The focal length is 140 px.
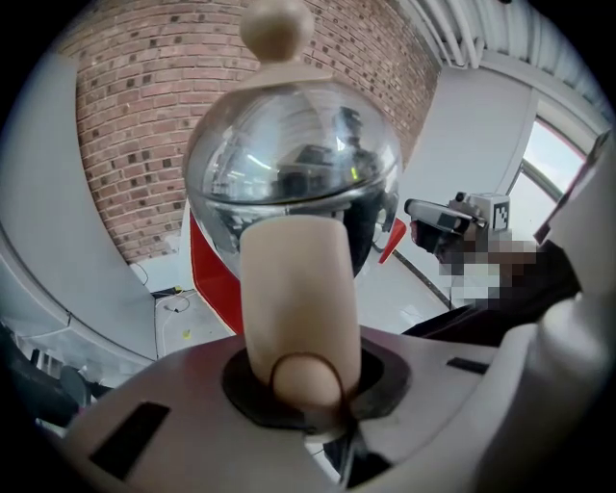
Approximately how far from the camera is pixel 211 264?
0.352 m

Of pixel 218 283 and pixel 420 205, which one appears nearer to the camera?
pixel 420 205

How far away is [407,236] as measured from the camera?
161.1 centimetres

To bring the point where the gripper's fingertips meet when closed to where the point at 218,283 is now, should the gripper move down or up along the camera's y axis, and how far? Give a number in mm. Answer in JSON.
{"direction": "down", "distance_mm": 43}

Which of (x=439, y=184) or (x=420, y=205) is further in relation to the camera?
(x=439, y=184)

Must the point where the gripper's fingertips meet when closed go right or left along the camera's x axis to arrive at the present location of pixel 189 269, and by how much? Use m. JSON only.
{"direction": "left", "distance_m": 0.332}

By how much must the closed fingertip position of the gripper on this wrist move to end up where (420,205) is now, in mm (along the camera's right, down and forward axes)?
(154, -113, 68)

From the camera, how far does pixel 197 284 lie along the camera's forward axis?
0.300 meters

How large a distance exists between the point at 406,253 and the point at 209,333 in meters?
2.149

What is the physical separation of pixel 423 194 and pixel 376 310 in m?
1.468

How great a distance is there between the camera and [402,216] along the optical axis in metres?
1.696

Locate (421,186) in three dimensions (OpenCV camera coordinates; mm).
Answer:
(1364, -737, 1442)

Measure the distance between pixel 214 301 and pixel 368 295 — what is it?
1.238m

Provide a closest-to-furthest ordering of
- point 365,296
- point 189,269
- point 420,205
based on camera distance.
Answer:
point 420,205 → point 189,269 → point 365,296

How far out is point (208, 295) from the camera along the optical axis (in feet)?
1.079

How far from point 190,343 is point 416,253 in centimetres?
230.6

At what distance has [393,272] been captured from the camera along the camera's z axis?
4.981ft

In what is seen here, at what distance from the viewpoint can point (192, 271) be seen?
31.6cm

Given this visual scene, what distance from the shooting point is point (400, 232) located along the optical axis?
91.7 cm

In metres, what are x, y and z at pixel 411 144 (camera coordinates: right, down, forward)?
(1.190, -1.186, 1.278)

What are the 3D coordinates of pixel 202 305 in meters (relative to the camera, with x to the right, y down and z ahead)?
(-0.772, 0.429, 0.871)

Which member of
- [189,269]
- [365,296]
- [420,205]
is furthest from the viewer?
[365,296]

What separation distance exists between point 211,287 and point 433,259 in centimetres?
199.0

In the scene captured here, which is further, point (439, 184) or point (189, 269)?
point (439, 184)

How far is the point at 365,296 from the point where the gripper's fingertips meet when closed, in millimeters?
1290

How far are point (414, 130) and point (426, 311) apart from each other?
6.500 ft

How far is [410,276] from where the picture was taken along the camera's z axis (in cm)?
153.1
